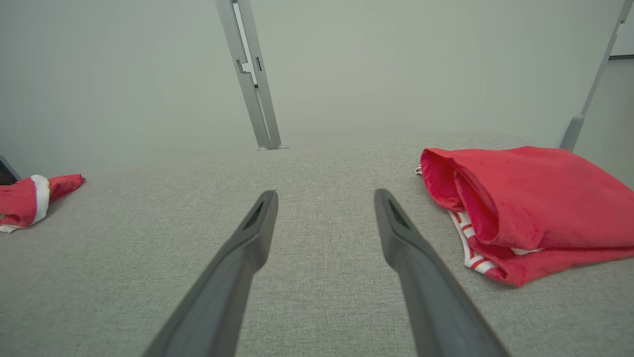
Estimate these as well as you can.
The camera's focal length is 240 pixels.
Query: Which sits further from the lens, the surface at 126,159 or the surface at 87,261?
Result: The surface at 126,159.
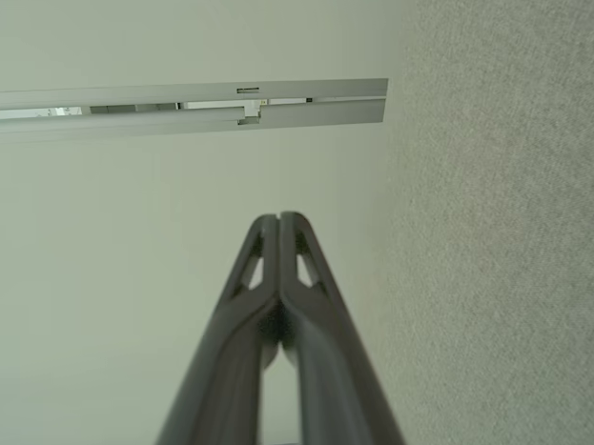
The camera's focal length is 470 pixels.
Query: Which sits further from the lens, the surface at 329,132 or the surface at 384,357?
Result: The surface at 329,132.
